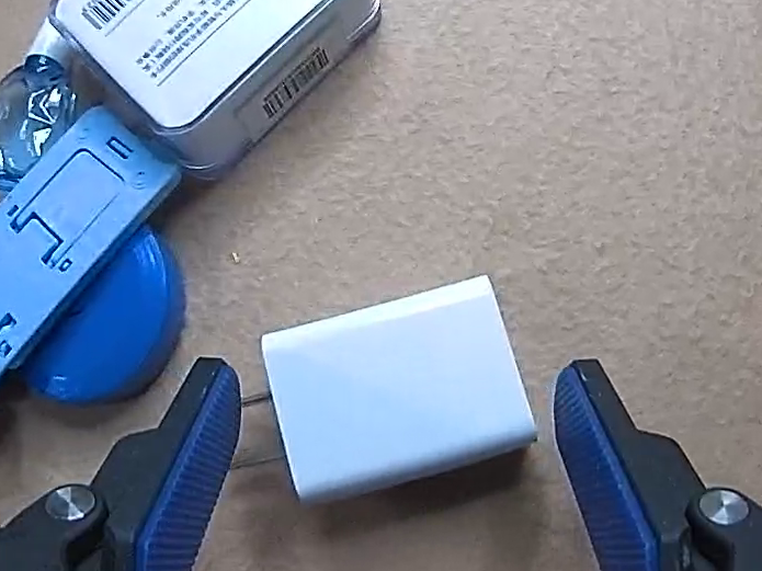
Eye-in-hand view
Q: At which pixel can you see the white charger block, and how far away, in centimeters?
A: (397, 402), 12.1 cm
